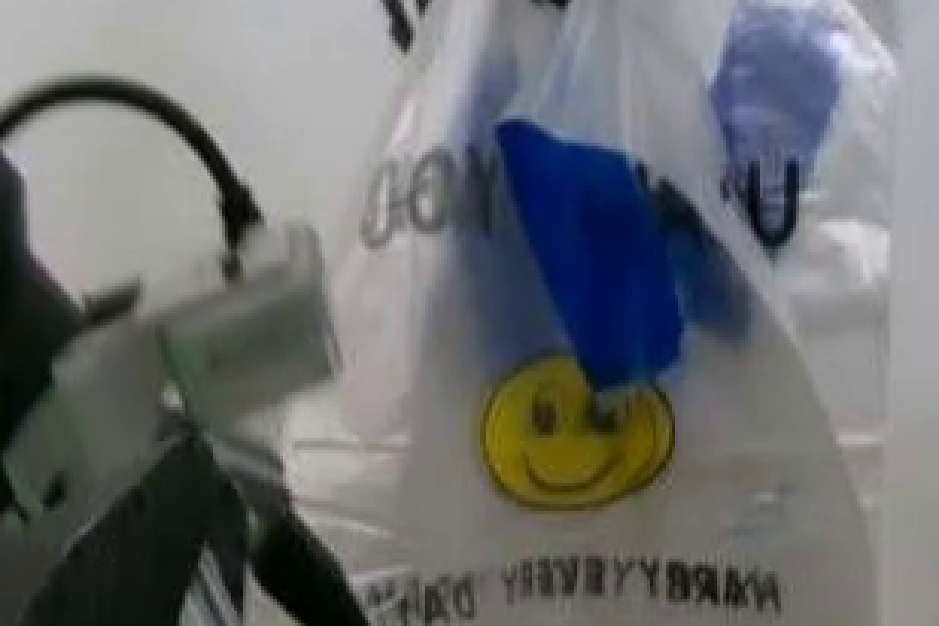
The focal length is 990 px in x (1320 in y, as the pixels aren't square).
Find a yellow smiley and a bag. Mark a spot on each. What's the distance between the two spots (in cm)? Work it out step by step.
Yellow smiley: pixel (566, 448), depth ≈ 47.9 cm
Bag: pixel (612, 578), depth ≈ 49.5 cm
Gap in the image plane ≈ 5.5 cm
Depth gap = 49.5 - 47.9 = 1.6 cm
Straight-line distance = √(gap in the image plane² + depth gap²) = √(5.5² + 1.6²) = 5.7 cm
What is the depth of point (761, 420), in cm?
45.8
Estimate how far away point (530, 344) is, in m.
0.46
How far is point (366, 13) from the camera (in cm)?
54.0
